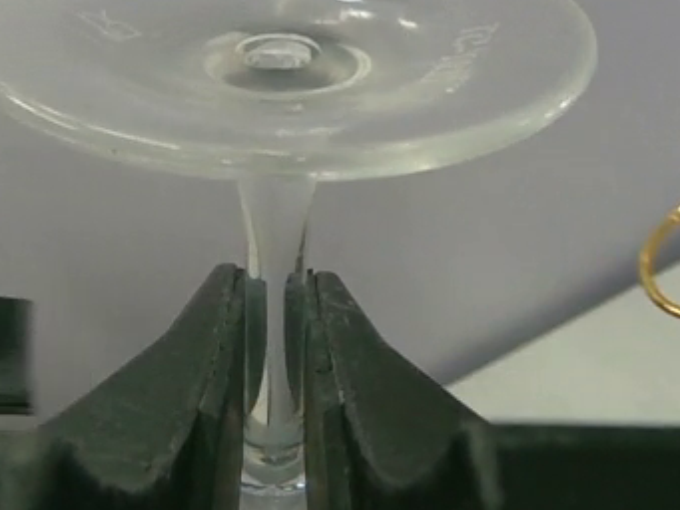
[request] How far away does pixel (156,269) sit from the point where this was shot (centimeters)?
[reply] about 66.4 cm
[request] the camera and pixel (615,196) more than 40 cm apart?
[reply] yep
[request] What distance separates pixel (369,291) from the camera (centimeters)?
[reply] about 71.5 cm
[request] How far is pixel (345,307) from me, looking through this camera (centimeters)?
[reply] about 12.3 cm
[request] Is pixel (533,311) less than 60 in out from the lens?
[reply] yep
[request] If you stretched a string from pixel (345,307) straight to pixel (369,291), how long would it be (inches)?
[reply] about 23.3 in
